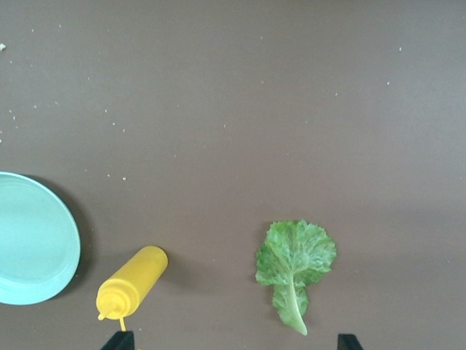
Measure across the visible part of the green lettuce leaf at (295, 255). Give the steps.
Actual span ≈ 14.0 cm
Opposite edges: (276, 309), (308, 222)
Apparent span = sqrt((308 - 276)^2 + (309 - 222)^2) = 93 px
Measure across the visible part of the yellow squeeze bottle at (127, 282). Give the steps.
Actual span ≈ 4.5 cm
Opposite edges: (114, 273), (146, 295)
Apparent span = sqrt((146 - 114)^2 + (295 - 273)^2) = 39 px
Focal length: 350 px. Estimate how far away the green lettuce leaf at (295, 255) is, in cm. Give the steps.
Distance = focal length * actual span / apparent span = 350 * 14.0 / 93 = 52.7 cm
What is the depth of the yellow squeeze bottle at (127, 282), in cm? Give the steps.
Distance = focal length * actual span / apparent span = 350 * 4.5 / 39 = 40.4 cm
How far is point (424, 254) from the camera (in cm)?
52.9
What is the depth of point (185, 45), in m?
0.460
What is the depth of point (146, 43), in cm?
45.9
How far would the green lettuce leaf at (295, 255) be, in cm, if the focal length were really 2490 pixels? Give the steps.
Distance = focal length * actual span / apparent span = 2490 * 14.0 / 93 = 374.8 cm
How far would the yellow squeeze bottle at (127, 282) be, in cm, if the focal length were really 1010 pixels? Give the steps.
Distance = focal length * actual span / apparent span = 1010 * 4.5 / 39 = 116.5 cm
